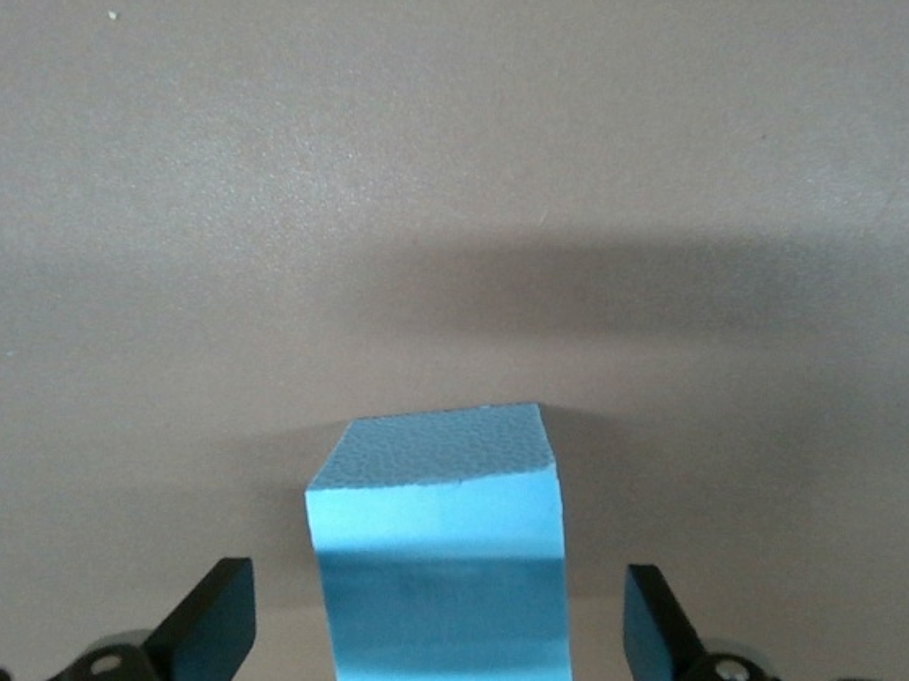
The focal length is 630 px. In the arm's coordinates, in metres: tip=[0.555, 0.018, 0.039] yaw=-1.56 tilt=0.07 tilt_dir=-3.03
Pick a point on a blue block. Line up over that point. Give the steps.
Blue block: at (436, 506)
Where the gripper would land: (440, 601)
Error right in the picture ≈ 0.002 m
Error up in the picture ≈ 0.036 m
Picture right, in the arm's axes = (cos(yaw), sin(yaw)) = (cos(-1.56), sin(-1.56)) = (0.011, -1.000)
Picture up, in the arm's axes = (-sin(yaw), cos(yaw)) = (1.000, 0.011)
Move = error right × picture right + error up × picture up = 0.002 × (0.011, -1.000) + 0.036 × (1.000, 0.011) = (0.036, -0.002) m
Goal = tip + move = (0.555, 0.018) + (0.036, -0.002) = (0.591, 0.016) m
Distance to move = √(0.036² + (-0.002)²) = 0.036 m
Already lined up (within 0.02 m)? 0.036 ≥ 0.02, so no
